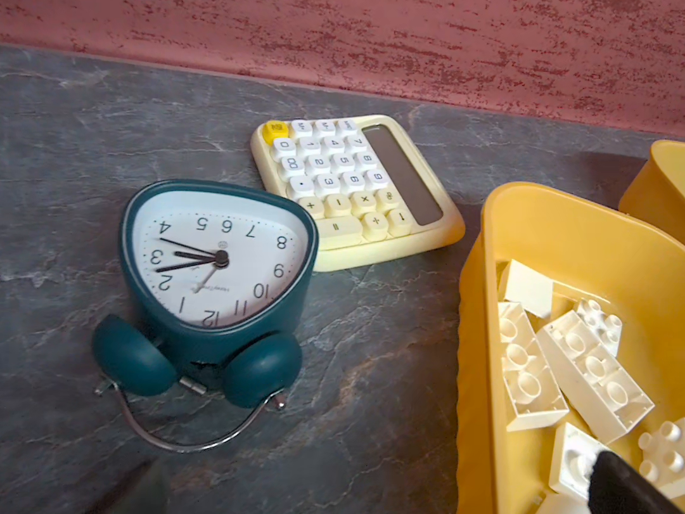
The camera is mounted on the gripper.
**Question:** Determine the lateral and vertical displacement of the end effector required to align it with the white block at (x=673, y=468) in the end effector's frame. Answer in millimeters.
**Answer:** right 150 mm, down 109 mm

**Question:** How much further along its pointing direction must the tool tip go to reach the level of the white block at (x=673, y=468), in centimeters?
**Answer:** ~8.0 cm

